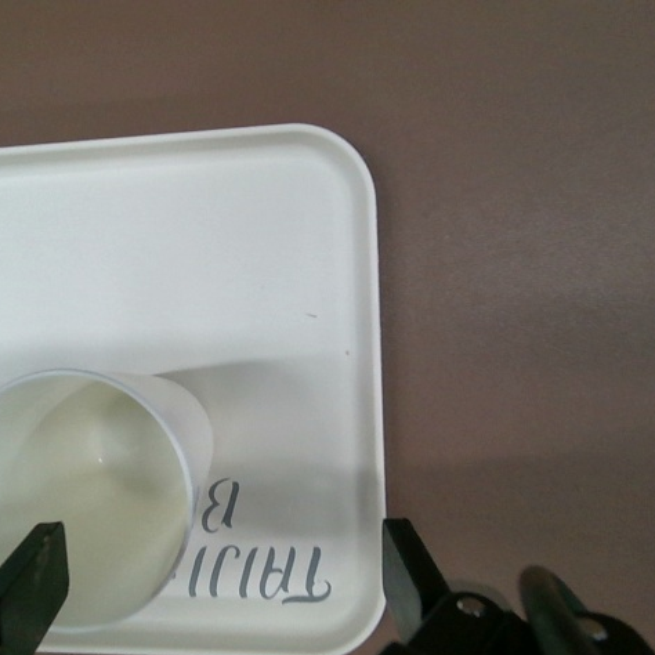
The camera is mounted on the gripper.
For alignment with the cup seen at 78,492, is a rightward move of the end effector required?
no
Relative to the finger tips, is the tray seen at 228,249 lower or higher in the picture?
higher
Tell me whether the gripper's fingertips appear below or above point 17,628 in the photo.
above
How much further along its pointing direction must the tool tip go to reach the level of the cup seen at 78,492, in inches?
around 2 in
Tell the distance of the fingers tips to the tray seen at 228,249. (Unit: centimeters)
around 12 cm
